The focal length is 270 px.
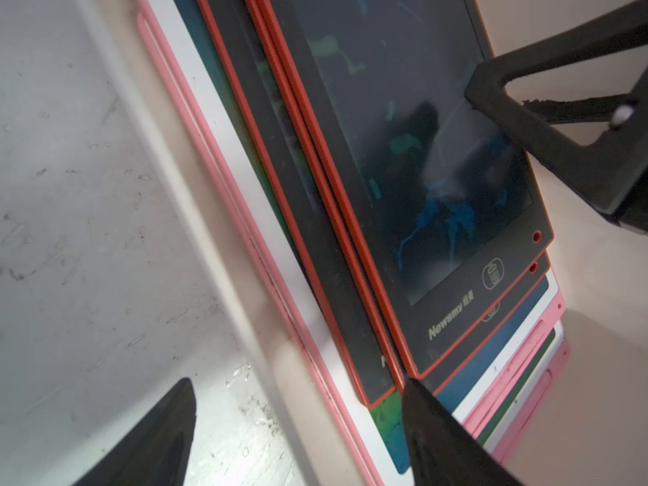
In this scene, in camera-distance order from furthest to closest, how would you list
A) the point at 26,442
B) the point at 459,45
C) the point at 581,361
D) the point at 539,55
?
the point at 581,361, the point at 459,45, the point at 539,55, the point at 26,442

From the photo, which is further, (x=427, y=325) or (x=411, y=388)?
(x=427, y=325)

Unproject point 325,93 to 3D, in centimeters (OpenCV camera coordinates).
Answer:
(0.0, -5.4, 10.5)

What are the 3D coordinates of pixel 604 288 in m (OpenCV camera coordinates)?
(0.195, 0.029, 0.206)

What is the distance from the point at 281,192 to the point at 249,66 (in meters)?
0.04

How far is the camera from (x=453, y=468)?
0.07 metres

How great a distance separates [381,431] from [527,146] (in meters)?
0.13

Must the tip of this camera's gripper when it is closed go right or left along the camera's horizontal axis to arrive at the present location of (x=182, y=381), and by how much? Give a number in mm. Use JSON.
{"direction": "left", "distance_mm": 40}

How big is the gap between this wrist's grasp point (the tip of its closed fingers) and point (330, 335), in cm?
2.3

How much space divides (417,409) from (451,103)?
12.7 cm

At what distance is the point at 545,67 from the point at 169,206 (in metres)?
0.17

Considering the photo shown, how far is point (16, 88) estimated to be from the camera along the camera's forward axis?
8.8 cm

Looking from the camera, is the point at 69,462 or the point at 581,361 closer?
the point at 69,462

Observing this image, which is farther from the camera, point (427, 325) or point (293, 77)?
point (427, 325)

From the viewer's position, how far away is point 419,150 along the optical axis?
0.12 meters

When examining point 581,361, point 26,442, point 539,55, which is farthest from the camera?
point 581,361

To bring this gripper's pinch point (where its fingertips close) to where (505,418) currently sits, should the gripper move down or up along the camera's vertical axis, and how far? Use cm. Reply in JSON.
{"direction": "down", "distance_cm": 5.4}

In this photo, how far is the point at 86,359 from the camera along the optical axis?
0.10 metres

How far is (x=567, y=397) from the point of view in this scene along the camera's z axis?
0.656ft

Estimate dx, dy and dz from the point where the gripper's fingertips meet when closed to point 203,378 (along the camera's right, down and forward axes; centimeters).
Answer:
(-4.5, 0.5, 1.8)

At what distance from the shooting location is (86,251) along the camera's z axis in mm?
96

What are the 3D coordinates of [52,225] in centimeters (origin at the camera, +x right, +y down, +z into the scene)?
(-9.9, -0.6, 9.2)

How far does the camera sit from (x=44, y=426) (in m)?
0.09

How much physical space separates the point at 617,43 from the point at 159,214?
184mm

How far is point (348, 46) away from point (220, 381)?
142mm

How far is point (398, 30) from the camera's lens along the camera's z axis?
123 millimetres

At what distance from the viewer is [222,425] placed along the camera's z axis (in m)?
0.12
